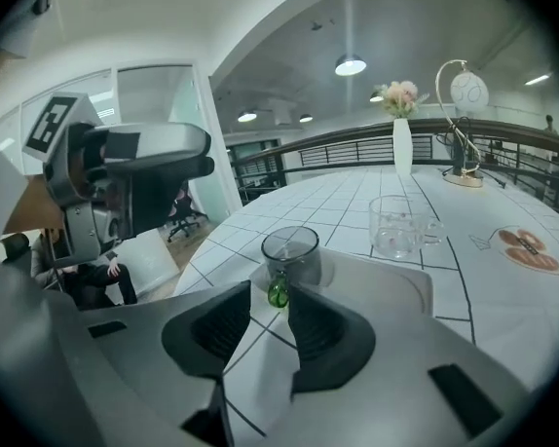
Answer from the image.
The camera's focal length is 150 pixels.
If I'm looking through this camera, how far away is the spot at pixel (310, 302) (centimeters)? Maybe 7.6cm.
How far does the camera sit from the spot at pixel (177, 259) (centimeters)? Roughly 179.0cm.
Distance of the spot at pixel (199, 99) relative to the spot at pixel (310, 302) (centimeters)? Looks like 204.3cm.
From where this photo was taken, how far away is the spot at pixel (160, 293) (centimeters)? Maybe 120.7cm.
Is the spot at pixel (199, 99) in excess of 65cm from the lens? Yes.
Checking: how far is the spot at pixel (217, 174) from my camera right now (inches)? 63.5in or so.
